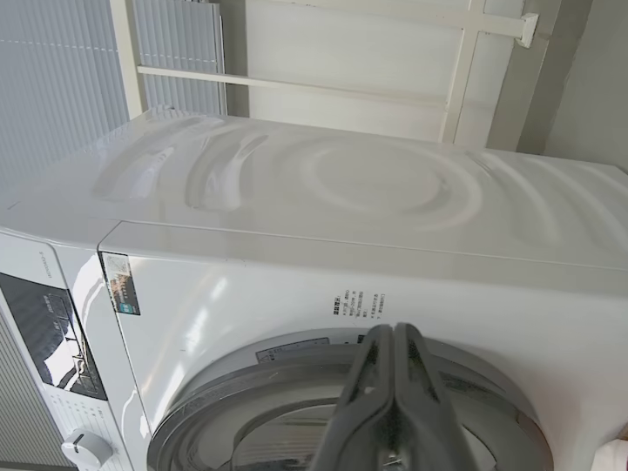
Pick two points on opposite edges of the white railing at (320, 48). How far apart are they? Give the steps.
Real size ~ 89.0 cm
Edge pixels: (118, 48), (474, 48)
Size in pixels = 474 - 118 = 356 px
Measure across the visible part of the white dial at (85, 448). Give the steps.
Real size ~ 5.6 cm
Edge pixels: (69, 434), (103, 463)
Size in pixels = sqrt((103 - 69)**2 + (463 - 434)**2) = 45 px
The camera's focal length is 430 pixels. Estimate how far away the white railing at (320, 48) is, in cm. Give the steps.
Depth = focal length * real size / size in pixels = 430 * 89.0 / 356 = 107.5 cm
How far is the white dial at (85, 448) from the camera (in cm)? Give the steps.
Depth = focal length * real size / size in pixels = 430 * 5.6 / 45 = 53.5 cm
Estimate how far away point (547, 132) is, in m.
1.078
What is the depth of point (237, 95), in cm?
123.0
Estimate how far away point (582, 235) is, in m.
0.509
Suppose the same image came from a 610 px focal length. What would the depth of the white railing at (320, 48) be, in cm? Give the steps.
Depth = focal length * real size / size in pixels = 610 * 89.0 / 356 = 152.5 cm
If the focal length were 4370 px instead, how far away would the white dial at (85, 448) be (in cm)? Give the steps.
Depth = focal length * real size / size in pixels = 4370 * 5.6 / 45 = 543.8 cm
